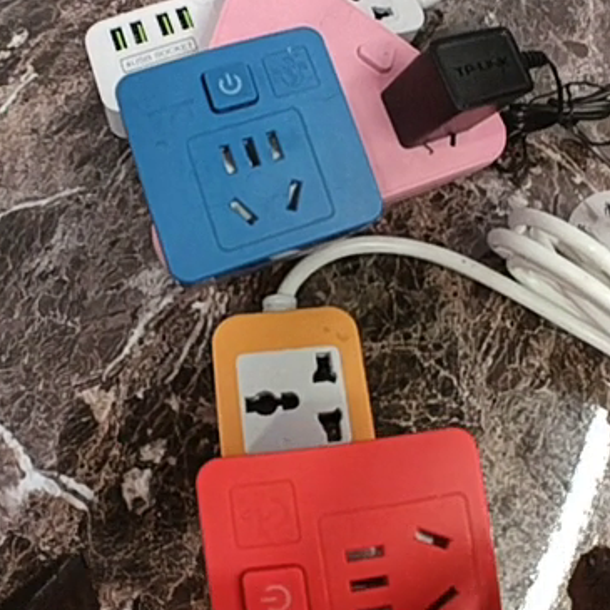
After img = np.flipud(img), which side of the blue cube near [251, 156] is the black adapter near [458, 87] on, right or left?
right
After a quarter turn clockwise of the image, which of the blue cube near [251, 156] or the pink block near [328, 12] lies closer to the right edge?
the pink block
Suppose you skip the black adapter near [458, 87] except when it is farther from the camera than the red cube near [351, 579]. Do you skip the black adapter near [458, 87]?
no
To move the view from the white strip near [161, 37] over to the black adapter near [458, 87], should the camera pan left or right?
right
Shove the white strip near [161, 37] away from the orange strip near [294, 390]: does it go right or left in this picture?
left
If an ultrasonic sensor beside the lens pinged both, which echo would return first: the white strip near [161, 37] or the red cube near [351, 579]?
the red cube
